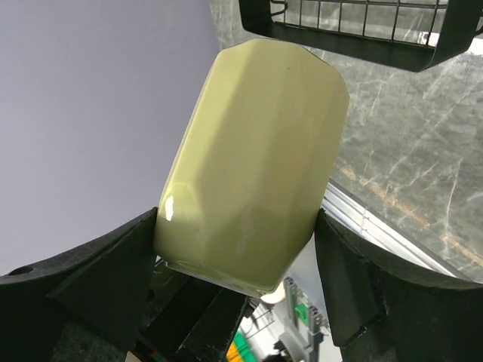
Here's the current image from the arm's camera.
Lining my fingers up with the dish rack at pixel 411,35 takes a sideways move of 17 cm to the right.
The forward distance from the fingertips along the gripper's axis to the dish rack at pixel 411,35 is 22 cm.
